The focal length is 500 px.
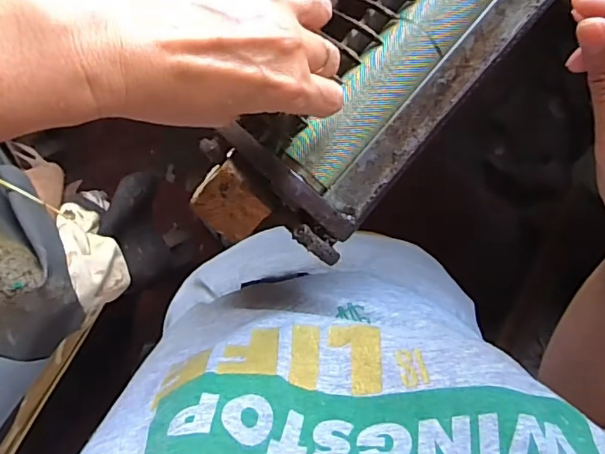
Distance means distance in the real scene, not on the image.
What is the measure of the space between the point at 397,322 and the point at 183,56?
206 millimetres

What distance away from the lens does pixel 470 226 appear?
4.125 ft

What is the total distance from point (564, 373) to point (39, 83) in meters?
0.352

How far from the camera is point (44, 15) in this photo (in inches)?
6.65

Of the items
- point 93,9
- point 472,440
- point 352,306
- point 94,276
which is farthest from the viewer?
point 94,276

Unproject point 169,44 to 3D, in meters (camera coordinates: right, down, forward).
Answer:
(-0.050, -0.069, 0.190)

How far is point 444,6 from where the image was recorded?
0.285 meters

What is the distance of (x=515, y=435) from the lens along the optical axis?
241 mm

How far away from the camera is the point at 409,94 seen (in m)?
0.293

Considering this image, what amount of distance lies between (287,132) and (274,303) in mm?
120

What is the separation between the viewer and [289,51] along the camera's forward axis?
21.5 cm

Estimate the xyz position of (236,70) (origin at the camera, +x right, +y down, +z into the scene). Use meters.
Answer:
(-0.027, -0.064, 0.207)

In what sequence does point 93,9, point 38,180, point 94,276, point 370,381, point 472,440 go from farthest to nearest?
point 38,180, point 94,276, point 370,381, point 472,440, point 93,9

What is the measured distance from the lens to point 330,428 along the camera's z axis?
25.4 cm

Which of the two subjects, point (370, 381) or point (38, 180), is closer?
point (370, 381)

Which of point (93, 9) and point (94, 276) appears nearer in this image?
point (93, 9)

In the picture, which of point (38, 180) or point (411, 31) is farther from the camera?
point (38, 180)

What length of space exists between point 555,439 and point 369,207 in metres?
0.155

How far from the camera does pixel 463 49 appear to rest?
0.968 ft

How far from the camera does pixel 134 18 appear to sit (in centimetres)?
18.5

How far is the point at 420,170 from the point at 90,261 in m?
0.874

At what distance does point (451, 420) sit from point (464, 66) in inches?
7.83

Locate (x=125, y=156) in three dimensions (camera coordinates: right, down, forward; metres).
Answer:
(-0.393, -0.155, 1.119)
